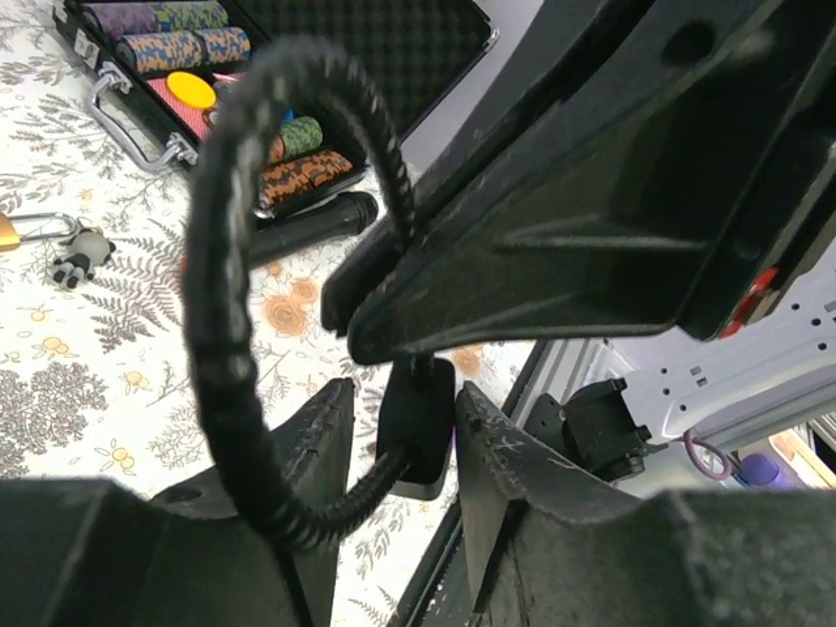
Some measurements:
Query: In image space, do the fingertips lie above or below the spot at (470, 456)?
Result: Above.
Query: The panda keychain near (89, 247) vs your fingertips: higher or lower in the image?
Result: Higher.
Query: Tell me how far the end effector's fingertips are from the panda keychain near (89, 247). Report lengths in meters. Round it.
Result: 0.39 m.
